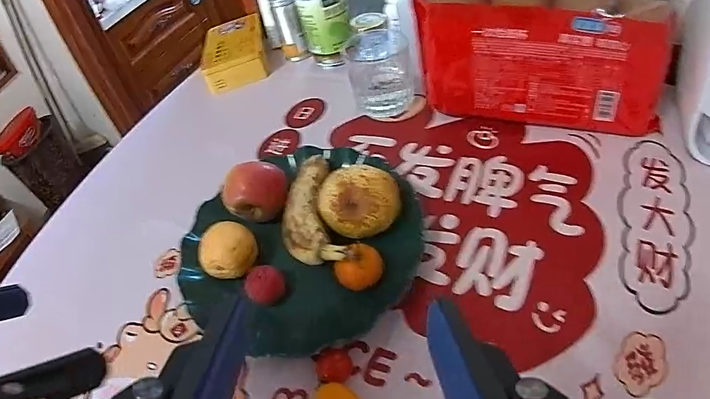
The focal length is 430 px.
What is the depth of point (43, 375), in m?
0.13
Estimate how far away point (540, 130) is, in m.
0.46
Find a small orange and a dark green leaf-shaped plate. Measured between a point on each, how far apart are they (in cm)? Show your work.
Small orange: pixel (361, 269), depth ≈ 34.9 cm
Dark green leaf-shaped plate: pixel (318, 313), depth ≈ 36.0 cm
Difference across the image ≈ 5.4 cm
Depth difference = 36.0 − 34.9 = 1.1 cm
Total distance = √(difference across the image² + depth difference²) = √(5.4² + 1.1²) = 5.5 cm
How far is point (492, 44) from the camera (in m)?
0.40
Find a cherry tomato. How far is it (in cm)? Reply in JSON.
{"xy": [334, 365], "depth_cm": 31.0}
